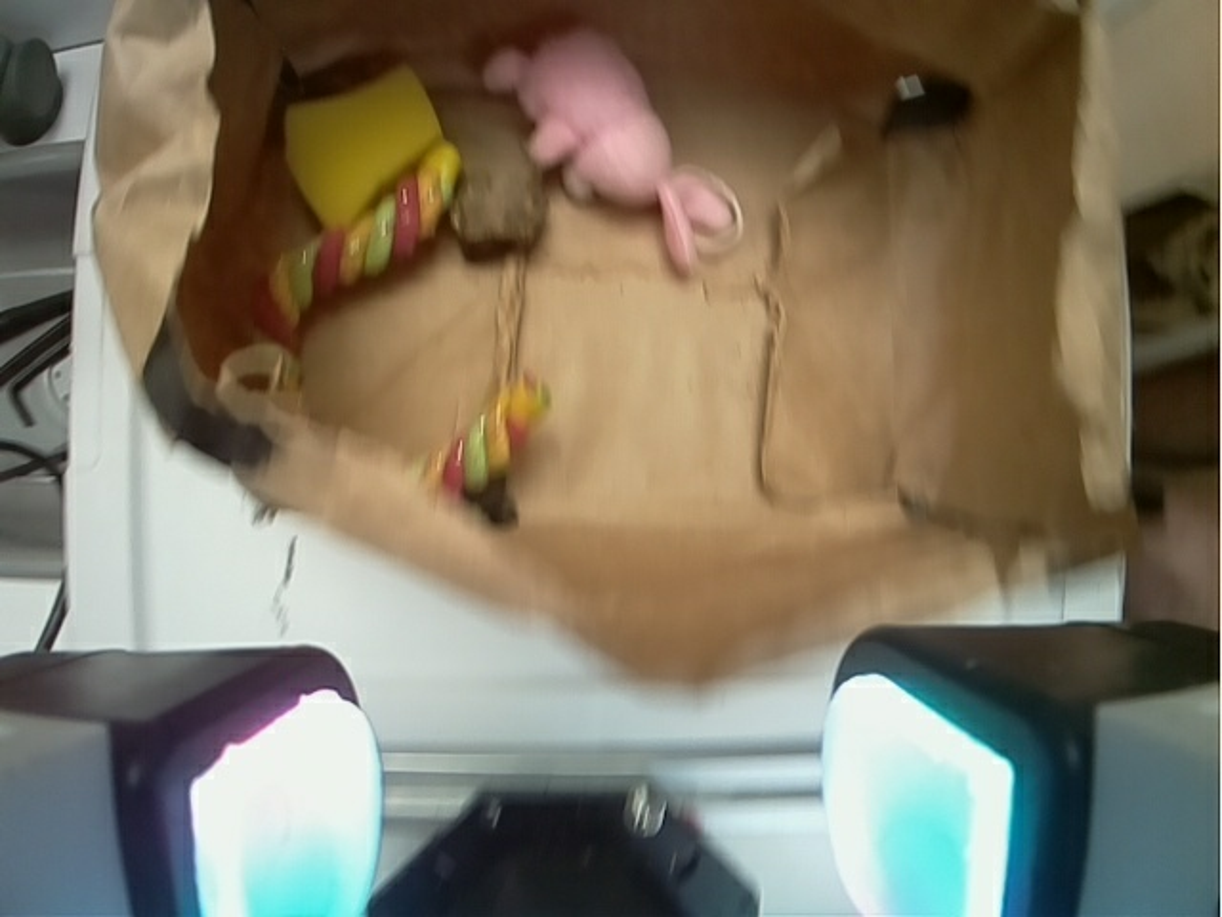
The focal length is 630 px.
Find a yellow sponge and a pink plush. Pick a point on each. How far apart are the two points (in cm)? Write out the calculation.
Yellow sponge: pixel (350, 142), depth ≈ 21.2 cm
Pink plush: pixel (583, 96), depth ≈ 21.5 cm
Difference in the image plane ≈ 8.2 cm
Depth difference = 21.5 − 21.2 = 0.3 cm
Straight-line distance = √(difference in the image plane² + depth difference²) = √(8.2² + 0.3²) = 8.2 cm
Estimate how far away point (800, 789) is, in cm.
25.7
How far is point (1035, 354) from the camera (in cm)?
18.8
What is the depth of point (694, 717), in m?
0.255
